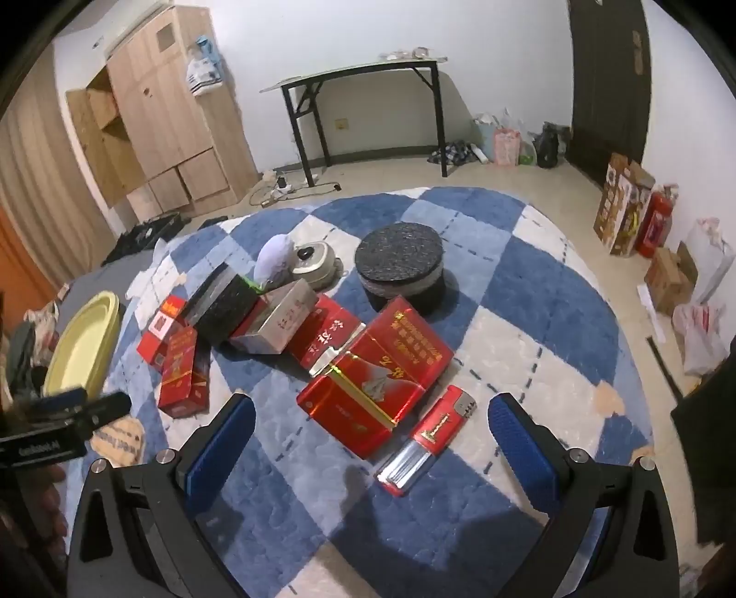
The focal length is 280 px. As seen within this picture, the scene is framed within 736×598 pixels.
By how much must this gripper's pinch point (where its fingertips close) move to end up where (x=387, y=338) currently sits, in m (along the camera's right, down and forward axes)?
(0.010, -0.020, 0.051)

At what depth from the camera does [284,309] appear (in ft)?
0.672

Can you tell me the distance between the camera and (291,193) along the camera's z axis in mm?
1534

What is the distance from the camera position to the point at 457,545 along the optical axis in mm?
124

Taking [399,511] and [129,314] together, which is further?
[129,314]

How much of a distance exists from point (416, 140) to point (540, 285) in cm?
175.7

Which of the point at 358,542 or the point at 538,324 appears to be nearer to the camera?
the point at 358,542

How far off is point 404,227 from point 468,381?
145mm

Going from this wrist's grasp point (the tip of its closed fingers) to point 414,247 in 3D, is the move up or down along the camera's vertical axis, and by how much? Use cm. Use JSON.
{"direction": "up", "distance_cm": 9.1}

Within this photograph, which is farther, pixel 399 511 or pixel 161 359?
pixel 161 359

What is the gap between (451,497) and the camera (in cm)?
14.7

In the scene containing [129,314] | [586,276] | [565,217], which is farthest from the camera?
[565,217]

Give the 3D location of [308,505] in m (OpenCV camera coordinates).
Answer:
(-0.042, 0.130, 0.155)

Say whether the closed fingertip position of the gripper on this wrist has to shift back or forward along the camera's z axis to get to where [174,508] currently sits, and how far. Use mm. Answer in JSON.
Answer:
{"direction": "back", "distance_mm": 87}

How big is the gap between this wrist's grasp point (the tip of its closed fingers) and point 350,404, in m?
0.042

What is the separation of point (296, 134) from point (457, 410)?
63.07 inches

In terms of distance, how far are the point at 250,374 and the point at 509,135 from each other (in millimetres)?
1776

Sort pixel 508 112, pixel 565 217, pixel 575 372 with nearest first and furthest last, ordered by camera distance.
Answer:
pixel 575 372
pixel 565 217
pixel 508 112

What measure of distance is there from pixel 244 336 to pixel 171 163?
1889mm

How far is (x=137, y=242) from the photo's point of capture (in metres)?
1.320

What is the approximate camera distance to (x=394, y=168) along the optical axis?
155.3 centimetres

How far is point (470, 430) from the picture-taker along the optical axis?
6.86 inches

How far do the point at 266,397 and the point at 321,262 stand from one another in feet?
0.457

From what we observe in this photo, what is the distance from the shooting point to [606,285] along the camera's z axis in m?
0.775

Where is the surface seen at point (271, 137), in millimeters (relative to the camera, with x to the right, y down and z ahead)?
(-691, -1222, 1617)

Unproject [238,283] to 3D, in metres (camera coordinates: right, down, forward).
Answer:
(-0.119, -0.026, 0.236)

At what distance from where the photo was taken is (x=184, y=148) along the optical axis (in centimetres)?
125.9
